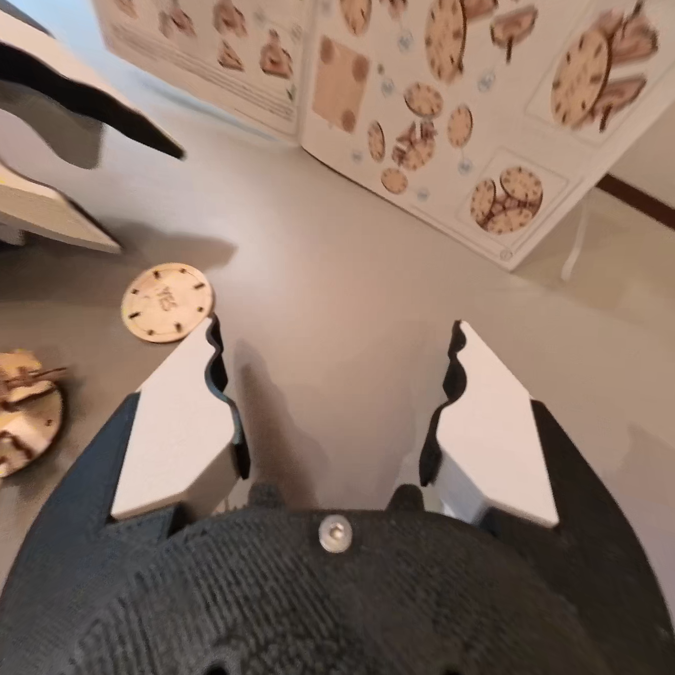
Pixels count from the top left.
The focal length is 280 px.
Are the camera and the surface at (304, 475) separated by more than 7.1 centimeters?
Yes.
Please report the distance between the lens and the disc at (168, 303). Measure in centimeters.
Roughly 17.2 centimeters.
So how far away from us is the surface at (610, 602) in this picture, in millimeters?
Roughly 45 millimeters.
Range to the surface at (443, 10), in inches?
Roughly 5.3 inches.
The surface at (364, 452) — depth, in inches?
Roughly 5.9 inches.
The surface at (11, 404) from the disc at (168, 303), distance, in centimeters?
Roughly 8.0 centimeters.
